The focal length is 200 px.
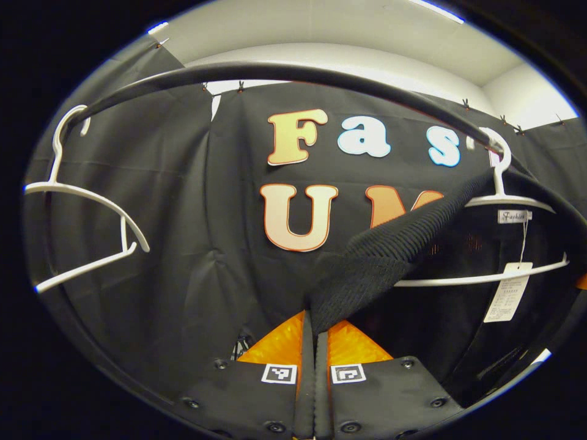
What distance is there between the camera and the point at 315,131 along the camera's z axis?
2.810 ft

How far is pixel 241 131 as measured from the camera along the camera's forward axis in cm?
95.8

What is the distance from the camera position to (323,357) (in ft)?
0.259

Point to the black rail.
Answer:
[291,76]

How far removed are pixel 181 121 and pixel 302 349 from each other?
1039 mm

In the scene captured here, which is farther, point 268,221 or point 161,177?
point 268,221

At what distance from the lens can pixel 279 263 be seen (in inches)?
35.56

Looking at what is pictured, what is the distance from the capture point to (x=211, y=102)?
0.919m

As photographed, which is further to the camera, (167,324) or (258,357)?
(167,324)

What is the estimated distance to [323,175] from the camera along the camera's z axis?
0.830 metres

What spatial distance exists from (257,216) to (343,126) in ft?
2.152

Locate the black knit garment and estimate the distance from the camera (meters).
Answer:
[389,256], 0.119 meters

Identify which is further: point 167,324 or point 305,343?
point 167,324

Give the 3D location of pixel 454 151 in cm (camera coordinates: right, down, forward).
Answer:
(74.4, -38.0, 63.5)

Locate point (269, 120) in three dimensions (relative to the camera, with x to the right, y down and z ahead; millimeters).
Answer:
(-142, -597, 912)

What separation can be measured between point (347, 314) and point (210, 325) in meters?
0.998

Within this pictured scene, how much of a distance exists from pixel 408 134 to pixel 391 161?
205 mm

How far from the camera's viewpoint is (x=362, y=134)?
0.803 metres

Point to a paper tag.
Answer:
(508, 293)

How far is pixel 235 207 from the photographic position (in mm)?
962

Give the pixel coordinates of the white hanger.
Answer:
(496,198)
